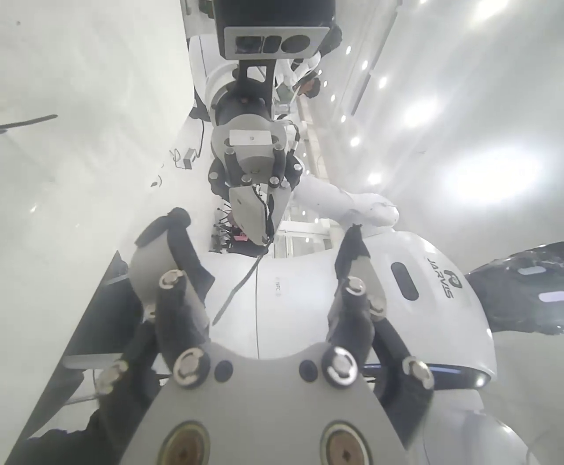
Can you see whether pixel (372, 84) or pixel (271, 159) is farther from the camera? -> pixel (372, 84)
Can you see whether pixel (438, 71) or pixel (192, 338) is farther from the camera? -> pixel (438, 71)
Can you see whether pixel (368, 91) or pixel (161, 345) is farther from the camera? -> pixel (368, 91)
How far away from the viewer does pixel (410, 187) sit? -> ~4.12 meters
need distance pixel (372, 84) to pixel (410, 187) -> ~2.49 meters
